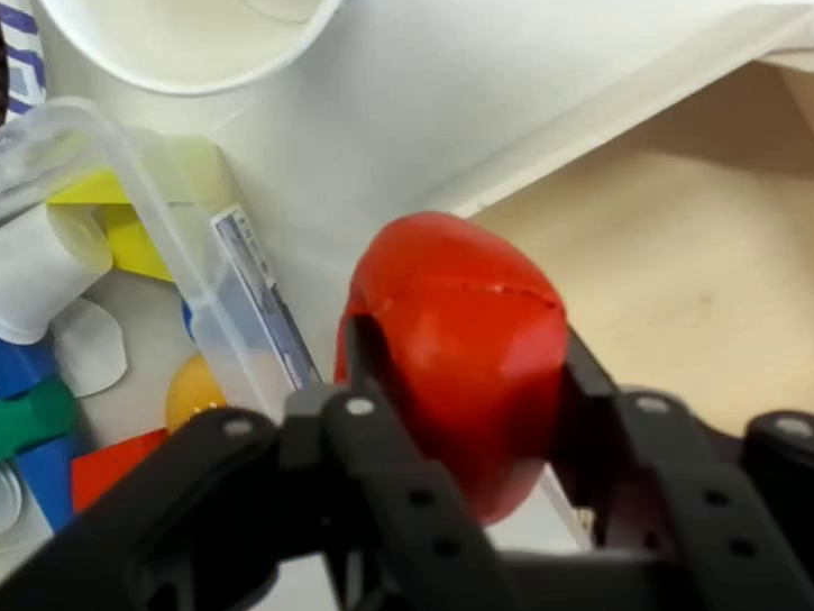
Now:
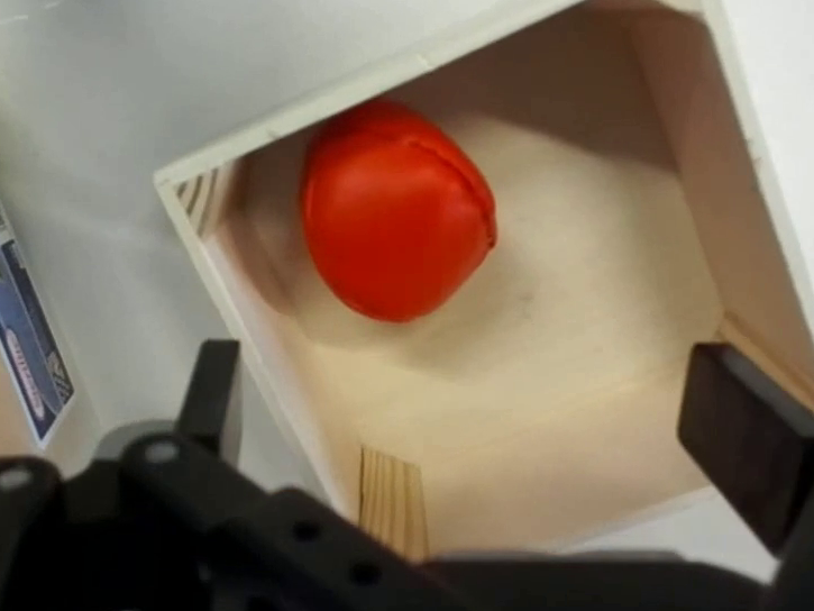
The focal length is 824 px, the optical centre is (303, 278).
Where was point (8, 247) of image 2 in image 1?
[274, 289]
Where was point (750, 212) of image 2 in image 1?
out of view
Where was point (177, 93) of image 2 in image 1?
[394, 157]
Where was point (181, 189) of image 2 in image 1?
hidden
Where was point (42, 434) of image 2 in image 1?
hidden
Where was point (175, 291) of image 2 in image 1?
hidden
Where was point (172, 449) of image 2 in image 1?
on the gripper
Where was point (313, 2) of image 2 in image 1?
[499, 75]
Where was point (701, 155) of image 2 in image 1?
out of view
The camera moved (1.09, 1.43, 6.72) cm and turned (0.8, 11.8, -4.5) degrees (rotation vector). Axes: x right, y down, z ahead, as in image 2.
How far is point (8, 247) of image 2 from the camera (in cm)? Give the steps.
Same point in image 1: (274, 289)
Lens distortion: small
Corrected for the turn = (274, 289) rotated by (-0.8, -11.8, 4.5) degrees = (99, 292)
Parallax in x = 99 − 8 = 91 px
Pixels from centre = 99 − 303 = -204 px
Depth = (focal length × move right − pixels from centre × move ahead) ÷ parallax = (824 × 1.09 − (-204) × 6.72) ÷ 91 = (898.16 − (-1370.88)) ÷ 91 = 2269.04 ÷ 91 = 24.9 cm
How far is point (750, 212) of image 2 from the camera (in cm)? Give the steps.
Same point in image 1: out of view, so can't triangulate
Estimated depth ≈ 20.1 cm
